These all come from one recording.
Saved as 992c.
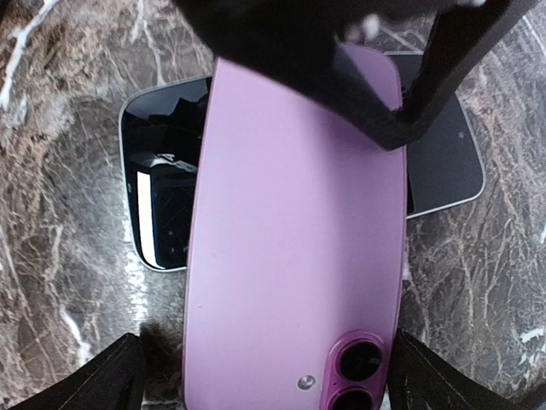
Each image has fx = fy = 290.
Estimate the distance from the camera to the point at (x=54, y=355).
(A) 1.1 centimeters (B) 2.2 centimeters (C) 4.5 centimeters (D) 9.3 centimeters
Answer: (D) 9.3 centimeters
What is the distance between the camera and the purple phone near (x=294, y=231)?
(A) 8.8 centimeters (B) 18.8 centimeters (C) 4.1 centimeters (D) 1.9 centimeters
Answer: (A) 8.8 centimeters
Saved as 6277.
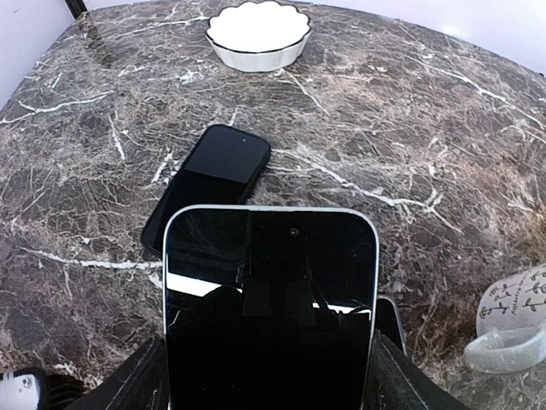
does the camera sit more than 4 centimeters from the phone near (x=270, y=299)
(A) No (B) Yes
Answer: (B) Yes
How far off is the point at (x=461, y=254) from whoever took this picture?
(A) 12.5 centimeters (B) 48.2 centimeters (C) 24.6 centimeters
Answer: (C) 24.6 centimeters
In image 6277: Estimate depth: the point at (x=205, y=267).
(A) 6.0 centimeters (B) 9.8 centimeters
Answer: (B) 9.8 centimeters
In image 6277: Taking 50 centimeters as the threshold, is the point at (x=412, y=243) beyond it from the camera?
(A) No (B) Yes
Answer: (A) No
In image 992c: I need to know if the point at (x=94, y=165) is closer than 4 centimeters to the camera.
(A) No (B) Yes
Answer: (A) No
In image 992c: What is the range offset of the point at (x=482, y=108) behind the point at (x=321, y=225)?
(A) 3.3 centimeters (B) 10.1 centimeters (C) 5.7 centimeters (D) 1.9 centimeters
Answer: (A) 3.3 centimeters
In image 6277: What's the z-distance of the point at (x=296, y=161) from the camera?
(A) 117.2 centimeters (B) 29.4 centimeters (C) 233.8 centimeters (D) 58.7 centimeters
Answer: (B) 29.4 centimeters
